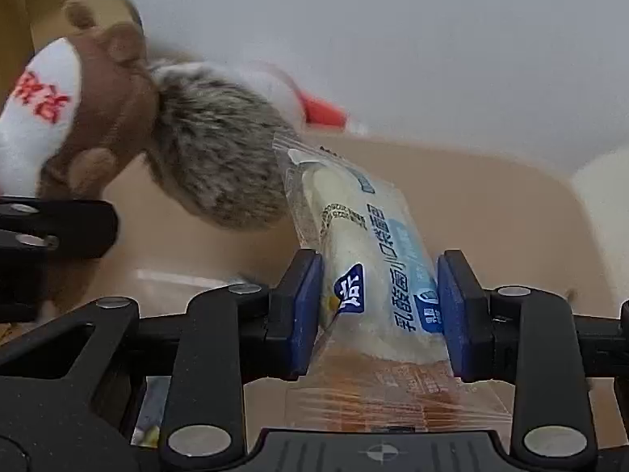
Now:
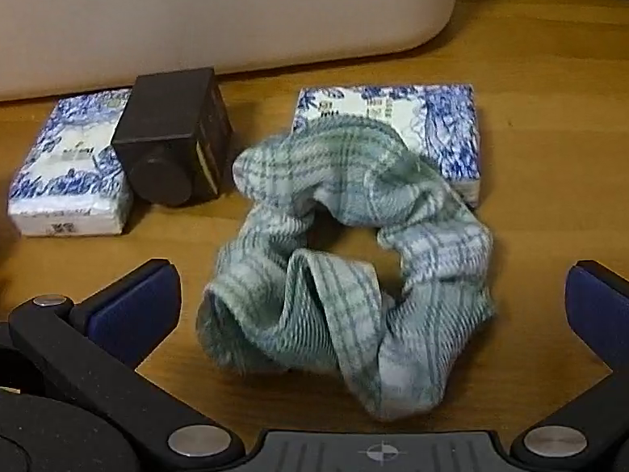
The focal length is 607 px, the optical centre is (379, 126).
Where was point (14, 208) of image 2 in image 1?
out of view
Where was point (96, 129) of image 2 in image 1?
out of view
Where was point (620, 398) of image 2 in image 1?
on the gripper
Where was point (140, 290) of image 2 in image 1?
on the gripper
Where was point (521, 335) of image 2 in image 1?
out of view
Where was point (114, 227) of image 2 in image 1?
out of view
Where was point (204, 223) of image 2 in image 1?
out of view
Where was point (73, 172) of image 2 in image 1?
out of view
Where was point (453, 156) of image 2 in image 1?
out of view
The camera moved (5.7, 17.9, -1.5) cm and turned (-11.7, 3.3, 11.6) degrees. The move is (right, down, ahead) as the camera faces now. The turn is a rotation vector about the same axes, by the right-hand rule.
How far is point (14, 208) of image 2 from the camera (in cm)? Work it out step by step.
In image 1: out of view, so can't triangulate
Depth ~ 19.6 cm
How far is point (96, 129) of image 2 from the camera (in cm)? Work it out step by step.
In image 1: out of view, so can't triangulate
Depth ~ 22.1 cm
